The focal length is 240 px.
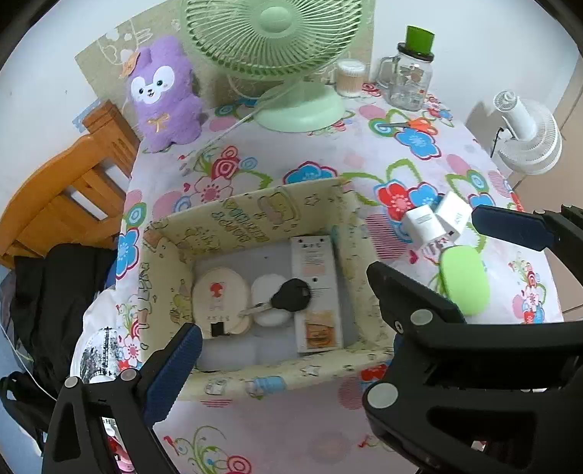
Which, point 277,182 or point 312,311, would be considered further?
point 277,182

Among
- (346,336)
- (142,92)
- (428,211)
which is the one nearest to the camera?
(346,336)

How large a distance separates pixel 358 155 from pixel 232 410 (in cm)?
38.3

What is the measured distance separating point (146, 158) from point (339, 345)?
47.8cm

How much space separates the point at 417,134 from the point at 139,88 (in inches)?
19.90

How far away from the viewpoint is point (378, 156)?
33.7cm

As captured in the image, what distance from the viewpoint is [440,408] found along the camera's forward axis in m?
0.033

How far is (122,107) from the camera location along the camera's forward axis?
1.165 feet

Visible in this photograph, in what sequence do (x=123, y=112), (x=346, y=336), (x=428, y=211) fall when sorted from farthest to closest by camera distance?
(x=123, y=112) → (x=428, y=211) → (x=346, y=336)

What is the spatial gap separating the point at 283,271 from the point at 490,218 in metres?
0.207

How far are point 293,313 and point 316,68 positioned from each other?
1.038 feet

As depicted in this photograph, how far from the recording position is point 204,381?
0.138 m

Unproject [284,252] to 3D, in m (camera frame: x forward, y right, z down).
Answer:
(0.268, -0.008, 0.017)

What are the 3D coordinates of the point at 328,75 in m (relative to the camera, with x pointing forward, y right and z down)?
(0.432, 0.079, -0.364)

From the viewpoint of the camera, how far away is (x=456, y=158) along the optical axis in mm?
332

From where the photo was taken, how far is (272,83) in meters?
0.437

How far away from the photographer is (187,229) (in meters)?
0.213

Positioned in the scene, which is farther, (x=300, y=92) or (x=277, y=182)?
(x=300, y=92)

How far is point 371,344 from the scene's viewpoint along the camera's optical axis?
0.530ft

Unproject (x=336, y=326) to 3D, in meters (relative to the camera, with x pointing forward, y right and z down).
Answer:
(0.206, 0.042, 0.083)

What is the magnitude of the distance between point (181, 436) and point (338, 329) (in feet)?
0.769

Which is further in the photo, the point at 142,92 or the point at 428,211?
the point at 142,92

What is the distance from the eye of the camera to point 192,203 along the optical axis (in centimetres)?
32.9
